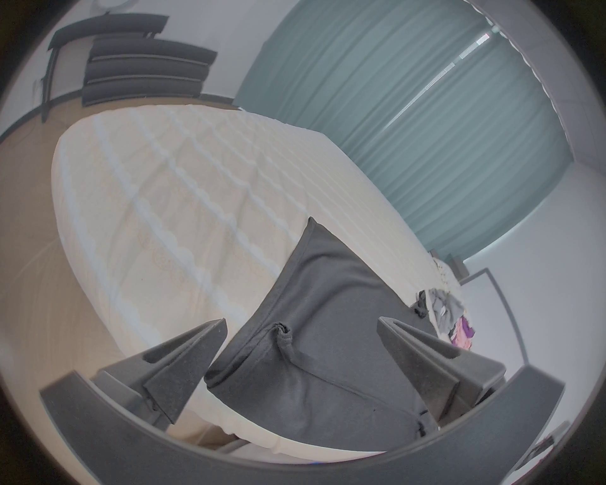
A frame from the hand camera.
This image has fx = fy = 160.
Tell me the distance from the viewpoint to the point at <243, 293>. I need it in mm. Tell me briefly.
The point at <243, 293> appears at a camera distance of 175 mm.
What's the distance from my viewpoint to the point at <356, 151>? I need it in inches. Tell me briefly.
Relative to the camera, the point at <356, 151> sits at a depth of 56.1 in.
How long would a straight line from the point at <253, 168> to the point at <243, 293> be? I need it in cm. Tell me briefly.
Straight-line distance, the point at <253, 168> to the point at <243, 293>: 25.4 cm.
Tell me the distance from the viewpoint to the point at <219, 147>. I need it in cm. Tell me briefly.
Looking through the camera, the point at <219, 147> is about 28.4 cm away.
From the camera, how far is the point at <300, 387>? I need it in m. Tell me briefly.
Along the camera's viewing axis, the point at <300, 387> is 0.142 m out.
